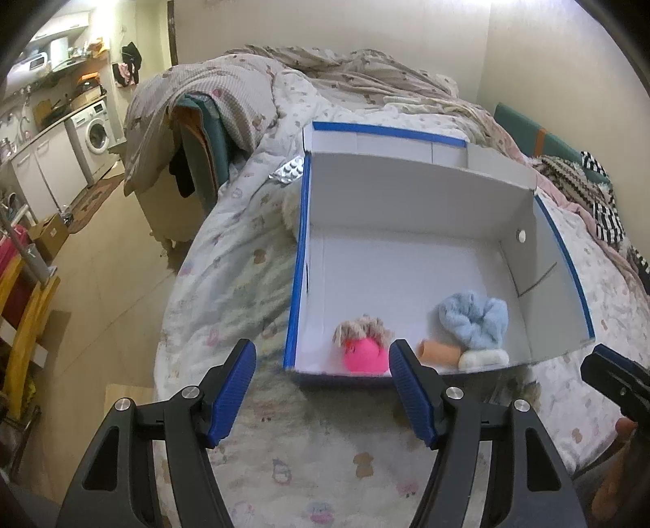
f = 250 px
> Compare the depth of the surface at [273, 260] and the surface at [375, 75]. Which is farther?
the surface at [375, 75]
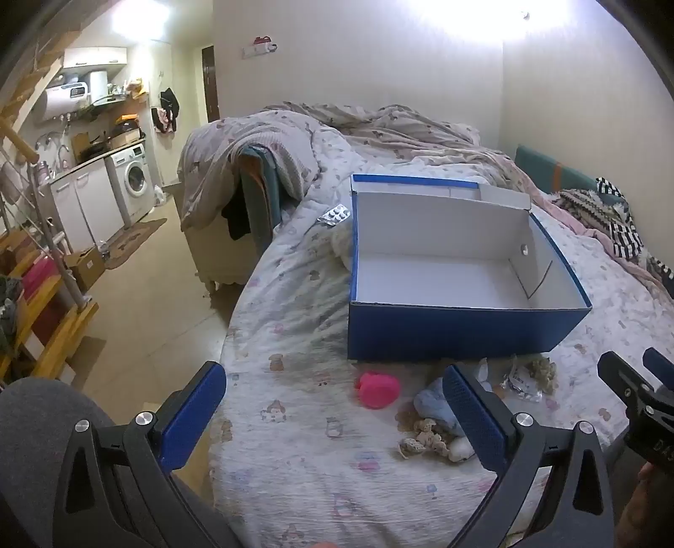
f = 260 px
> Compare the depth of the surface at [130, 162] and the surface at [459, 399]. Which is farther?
the surface at [130, 162]
